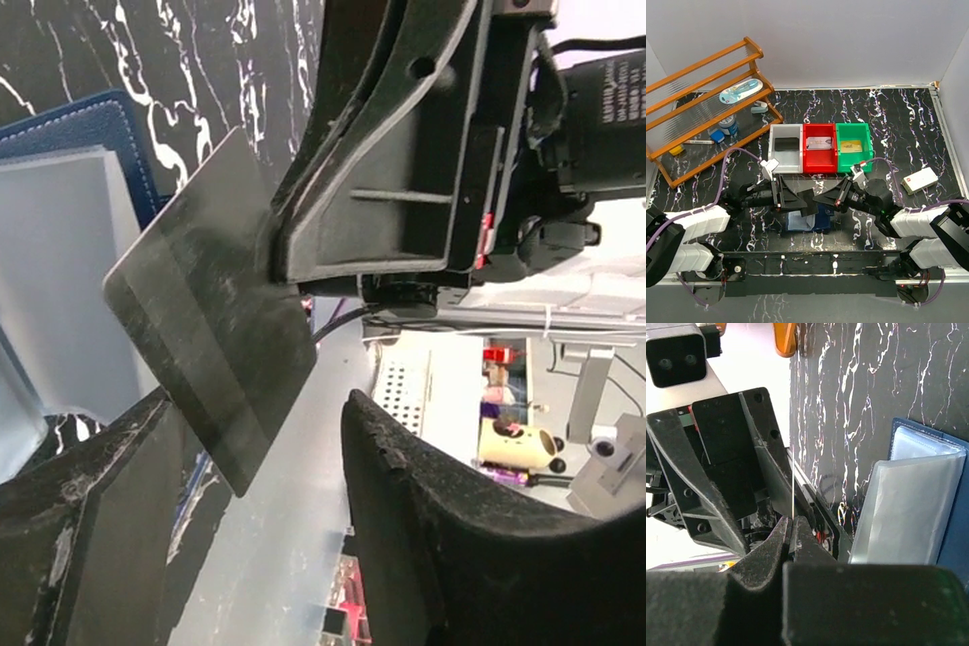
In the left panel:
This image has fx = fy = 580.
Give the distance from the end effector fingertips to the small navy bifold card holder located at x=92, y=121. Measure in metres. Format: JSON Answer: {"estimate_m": 0.108}
